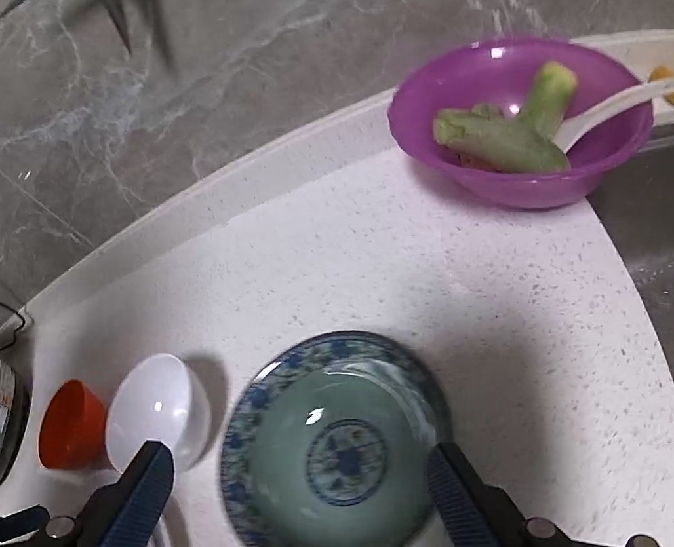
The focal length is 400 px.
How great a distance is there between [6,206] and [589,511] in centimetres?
67.7

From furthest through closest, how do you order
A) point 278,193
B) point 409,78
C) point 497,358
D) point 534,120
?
point 278,193
point 409,78
point 534,120
point 497,358

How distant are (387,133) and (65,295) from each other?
0.538 meters

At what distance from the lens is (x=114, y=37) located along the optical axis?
0.938ft

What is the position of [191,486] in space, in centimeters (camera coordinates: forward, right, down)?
(27.5, -11.7, 17.0)

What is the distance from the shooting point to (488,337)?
0.246 m

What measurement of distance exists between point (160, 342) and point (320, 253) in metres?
0.199

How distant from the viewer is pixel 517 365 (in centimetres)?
22.6

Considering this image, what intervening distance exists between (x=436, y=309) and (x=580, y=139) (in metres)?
0.200

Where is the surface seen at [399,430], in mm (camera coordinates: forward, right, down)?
(235, 41, 97)

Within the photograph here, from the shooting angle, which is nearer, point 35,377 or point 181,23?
point 181,23

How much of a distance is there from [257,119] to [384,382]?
0.935 feet

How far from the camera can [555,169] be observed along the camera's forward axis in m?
0.239

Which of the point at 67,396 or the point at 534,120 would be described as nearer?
the point at 534,120

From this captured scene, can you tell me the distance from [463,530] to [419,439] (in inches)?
6.08

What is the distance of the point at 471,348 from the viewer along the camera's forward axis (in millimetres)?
247

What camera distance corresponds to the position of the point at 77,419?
372mm

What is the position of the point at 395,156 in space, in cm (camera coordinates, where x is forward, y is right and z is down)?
(39.5, 6.0, -11.9)

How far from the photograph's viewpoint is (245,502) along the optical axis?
0.221 m

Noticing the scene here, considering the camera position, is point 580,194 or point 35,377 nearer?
point 580,194

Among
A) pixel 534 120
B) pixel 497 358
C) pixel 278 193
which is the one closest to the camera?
pixel 497 358

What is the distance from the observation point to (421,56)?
329 mm

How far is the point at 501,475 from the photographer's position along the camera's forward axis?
0.629ft
